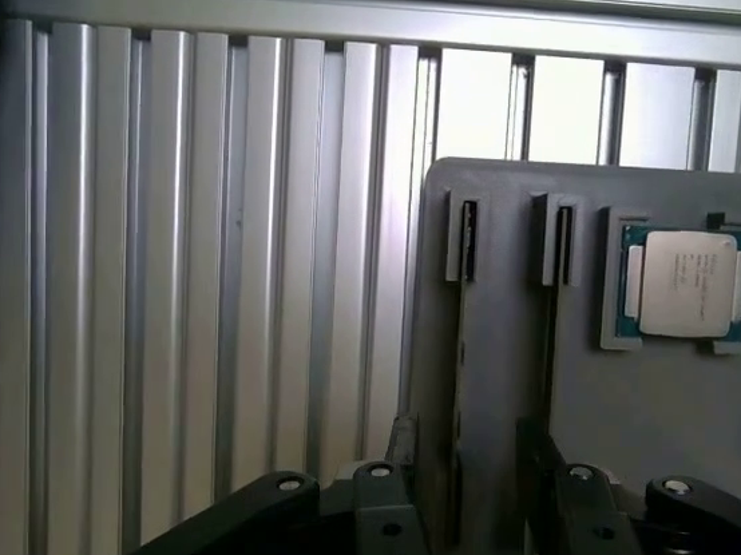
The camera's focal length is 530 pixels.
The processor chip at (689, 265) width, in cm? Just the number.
3.8
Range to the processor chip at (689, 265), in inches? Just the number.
8.2
